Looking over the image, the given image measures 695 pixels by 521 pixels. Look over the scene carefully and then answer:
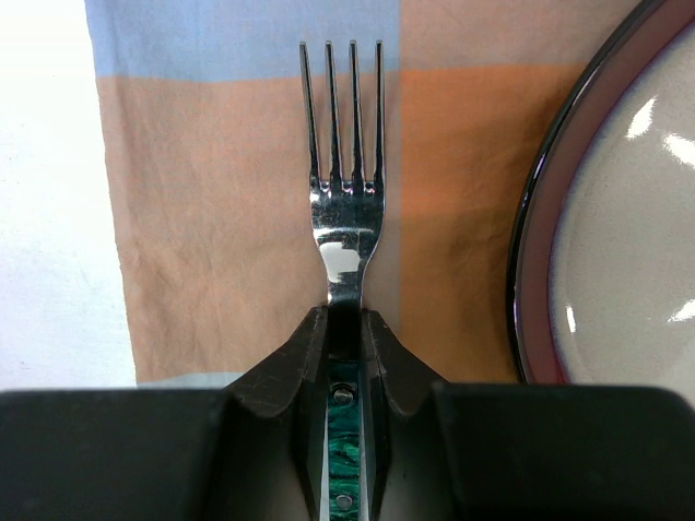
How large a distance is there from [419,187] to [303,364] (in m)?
0.070

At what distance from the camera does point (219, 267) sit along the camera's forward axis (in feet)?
0.490

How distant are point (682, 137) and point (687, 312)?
56 millimetres

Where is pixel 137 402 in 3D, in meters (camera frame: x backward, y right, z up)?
(-0.034, -0.017, -0.011)

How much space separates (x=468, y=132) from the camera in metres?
0.130

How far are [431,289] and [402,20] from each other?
0.274ft

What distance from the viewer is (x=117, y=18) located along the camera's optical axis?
0.130m

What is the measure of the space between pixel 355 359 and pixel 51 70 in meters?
0.136

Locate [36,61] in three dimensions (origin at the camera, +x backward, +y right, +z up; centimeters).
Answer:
(-13.7, -10.1, 6.5)

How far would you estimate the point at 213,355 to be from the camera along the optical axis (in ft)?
0.521

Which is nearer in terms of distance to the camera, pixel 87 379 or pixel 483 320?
pixel 483 320

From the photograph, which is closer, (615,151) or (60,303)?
(615,151)

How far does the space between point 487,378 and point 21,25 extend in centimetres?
19.3

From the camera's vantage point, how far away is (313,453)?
93mm

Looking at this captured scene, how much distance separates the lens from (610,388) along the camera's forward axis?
0.034 meters

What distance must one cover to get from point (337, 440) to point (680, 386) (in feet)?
0.387

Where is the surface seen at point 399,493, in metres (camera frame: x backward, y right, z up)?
(-0.061, 0.007, -0.033)

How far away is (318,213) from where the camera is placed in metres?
0.132

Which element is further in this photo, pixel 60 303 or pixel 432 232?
pixel 60 303

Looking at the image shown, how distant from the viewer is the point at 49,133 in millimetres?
144

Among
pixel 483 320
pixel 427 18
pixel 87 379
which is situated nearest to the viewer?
pixel 427 18

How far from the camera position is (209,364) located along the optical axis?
16.0 centimetres

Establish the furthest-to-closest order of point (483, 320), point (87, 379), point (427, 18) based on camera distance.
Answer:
point (87, 379), point (483, 320), point (427, 18)
